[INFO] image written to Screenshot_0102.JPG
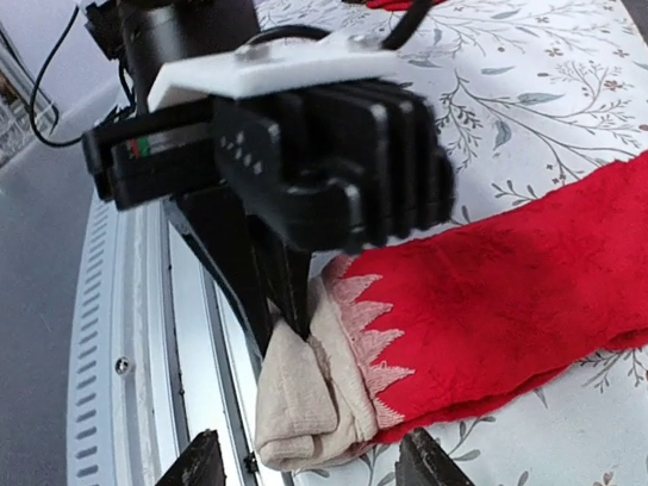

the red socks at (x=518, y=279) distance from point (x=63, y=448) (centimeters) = 24.8
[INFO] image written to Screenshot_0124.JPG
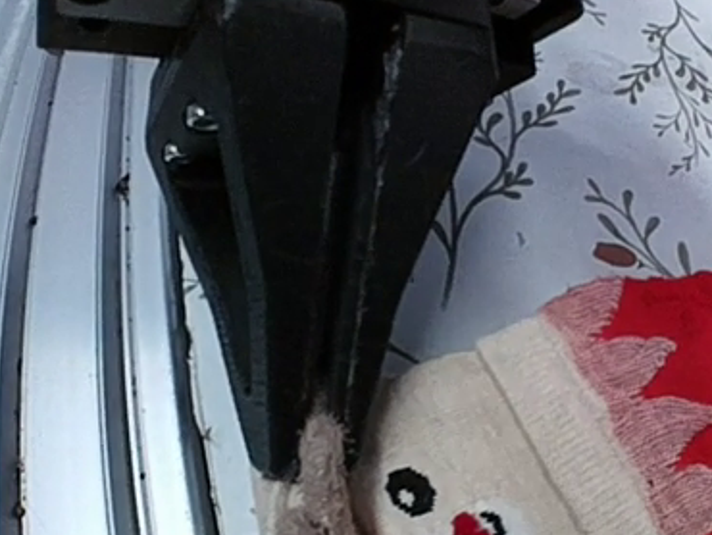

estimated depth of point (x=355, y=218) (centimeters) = 10.4
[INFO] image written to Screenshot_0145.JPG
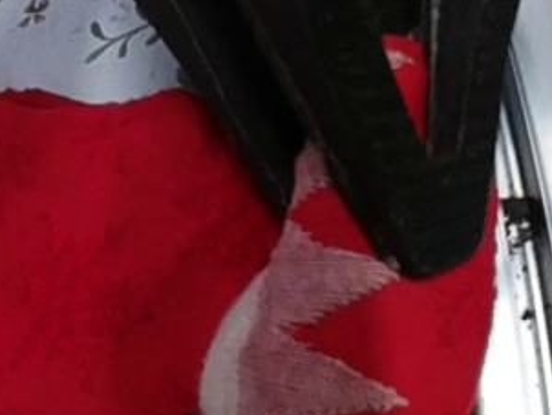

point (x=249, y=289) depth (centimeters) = 10.0
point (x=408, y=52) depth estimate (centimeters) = 8.8
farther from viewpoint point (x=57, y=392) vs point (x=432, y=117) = point (x=57, y=392)
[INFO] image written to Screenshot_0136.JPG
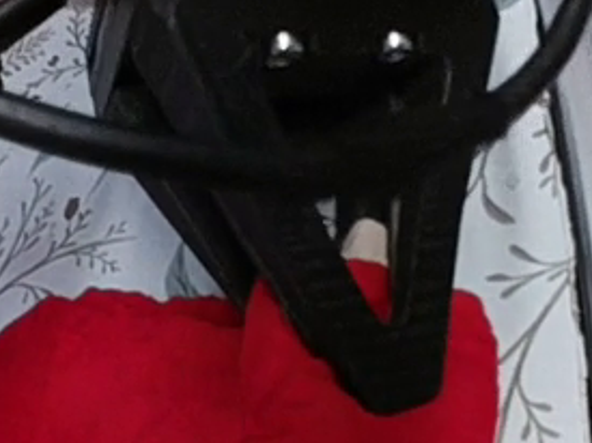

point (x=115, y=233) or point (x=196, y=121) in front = point (x=196, y=121)
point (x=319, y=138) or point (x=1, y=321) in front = point (x=319, y=138)
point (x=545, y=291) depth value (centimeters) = 15.2
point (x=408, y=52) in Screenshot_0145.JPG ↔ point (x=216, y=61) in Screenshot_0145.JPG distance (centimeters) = 2.9
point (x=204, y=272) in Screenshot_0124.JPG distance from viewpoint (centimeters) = 12.5
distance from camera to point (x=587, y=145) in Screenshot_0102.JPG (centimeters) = 18.8
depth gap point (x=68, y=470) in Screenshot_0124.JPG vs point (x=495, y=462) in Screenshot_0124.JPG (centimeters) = 2.2
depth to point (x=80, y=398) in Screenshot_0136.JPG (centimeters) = 16.0
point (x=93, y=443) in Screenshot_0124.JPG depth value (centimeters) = 13.2
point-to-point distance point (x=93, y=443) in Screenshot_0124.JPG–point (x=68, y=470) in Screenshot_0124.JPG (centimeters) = 0.8
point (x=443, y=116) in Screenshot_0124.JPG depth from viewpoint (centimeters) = 10.3
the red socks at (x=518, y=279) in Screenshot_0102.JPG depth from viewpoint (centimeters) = 14.5
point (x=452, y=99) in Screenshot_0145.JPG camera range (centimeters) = 8.4
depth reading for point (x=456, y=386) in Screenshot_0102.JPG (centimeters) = 12.6
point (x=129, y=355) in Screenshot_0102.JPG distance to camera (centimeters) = 20.5
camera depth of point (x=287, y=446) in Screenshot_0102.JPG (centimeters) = 12.6
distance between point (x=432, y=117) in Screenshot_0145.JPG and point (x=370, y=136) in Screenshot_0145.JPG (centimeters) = 1.3
